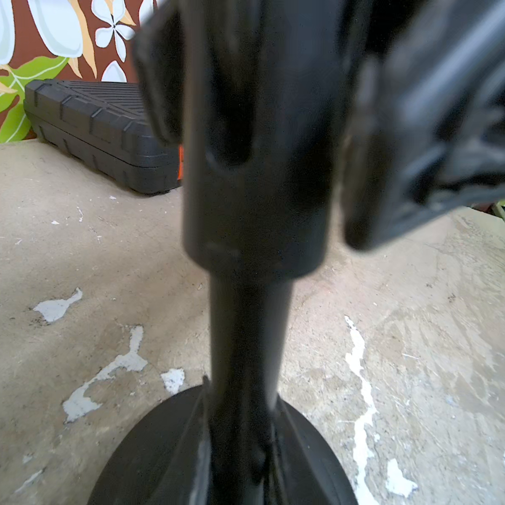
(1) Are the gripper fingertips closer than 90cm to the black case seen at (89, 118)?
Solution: yes
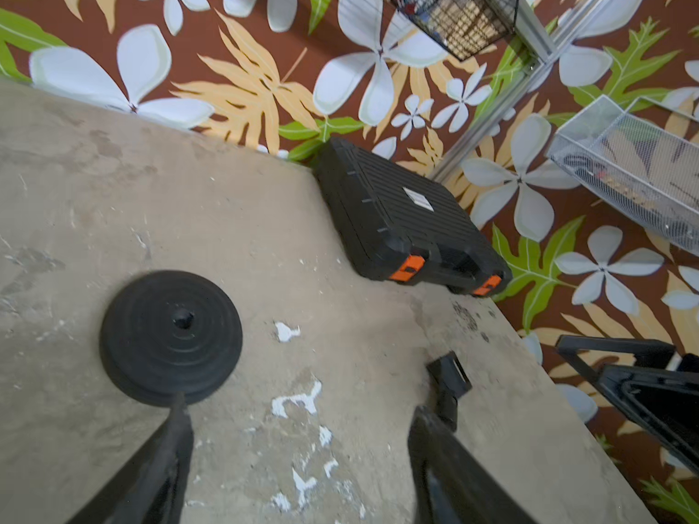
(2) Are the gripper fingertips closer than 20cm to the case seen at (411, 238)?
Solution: no
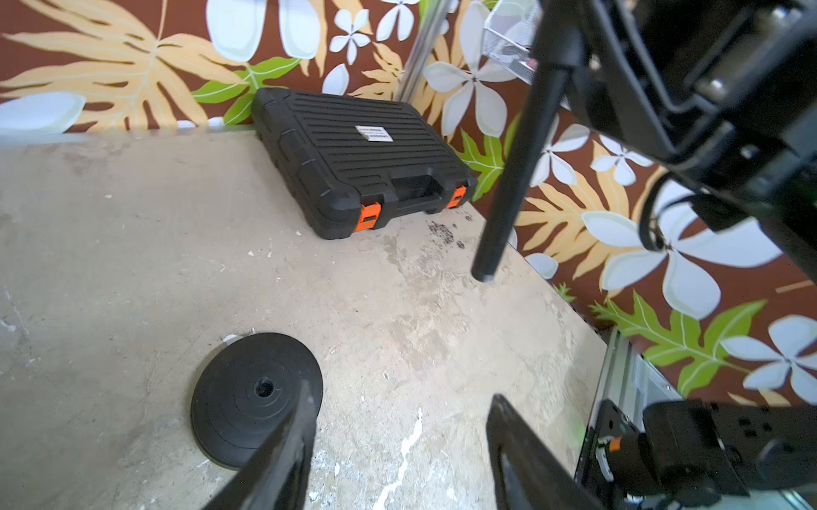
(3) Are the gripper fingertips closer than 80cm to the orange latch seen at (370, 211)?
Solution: yes
